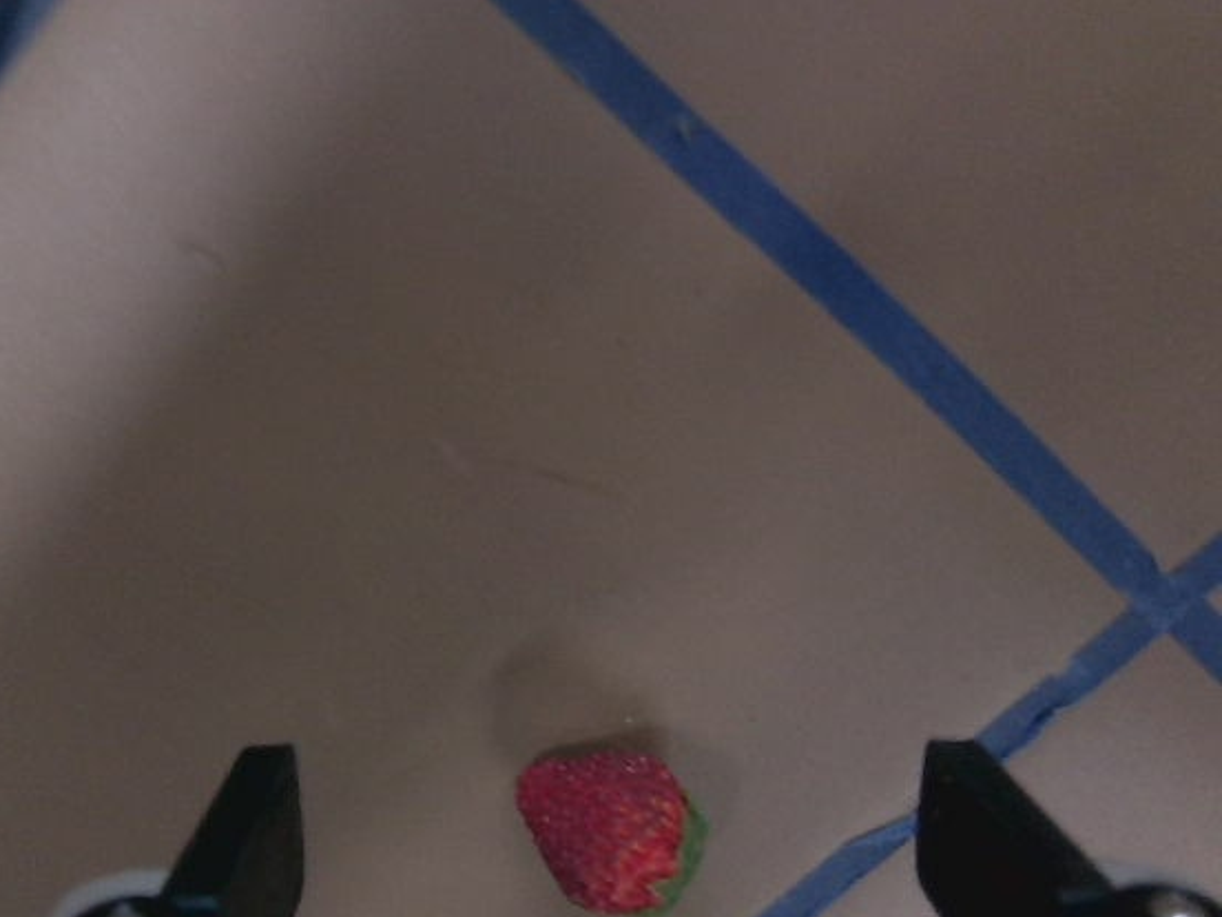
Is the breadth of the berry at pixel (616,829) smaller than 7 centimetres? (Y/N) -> Y.
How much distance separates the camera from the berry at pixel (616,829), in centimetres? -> 19.8 centimetres.
